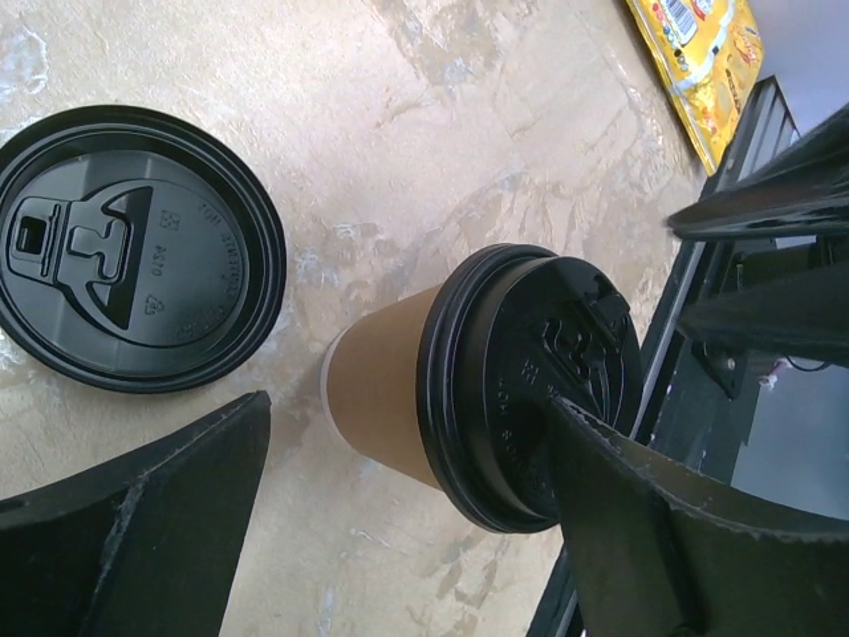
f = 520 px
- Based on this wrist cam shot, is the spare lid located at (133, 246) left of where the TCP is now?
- Yep.
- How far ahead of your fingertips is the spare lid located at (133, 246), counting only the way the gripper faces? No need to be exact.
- 53 mm from the fingertips.
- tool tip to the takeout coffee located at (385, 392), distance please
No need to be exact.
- I'd put it at 12 mm.
